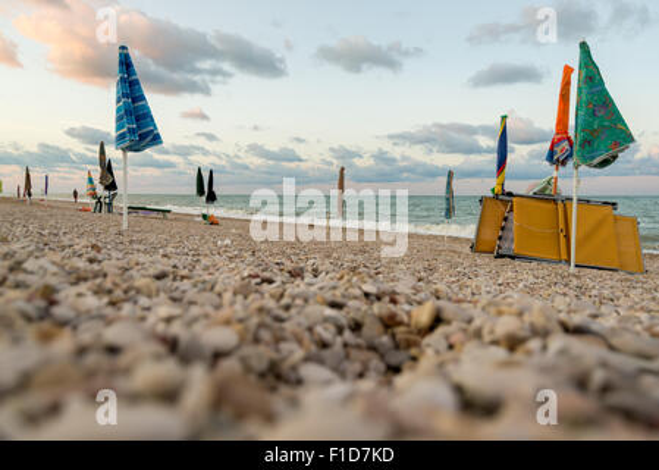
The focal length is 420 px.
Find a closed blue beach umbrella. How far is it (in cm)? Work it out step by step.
Pixel: (132, 119)
Opposite edges: (125, 46), (126, 228)
Span in pixels = √((126 − 125)² + (228 − 46)²) = 182 px
Real span ≈ 200.0 cm
Depth = focal length × real span / span in pixels = 420 × 200.0 / 182 = 461.5 cm
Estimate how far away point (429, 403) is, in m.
1.182
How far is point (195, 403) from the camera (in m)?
1.128
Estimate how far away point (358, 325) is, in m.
1.685
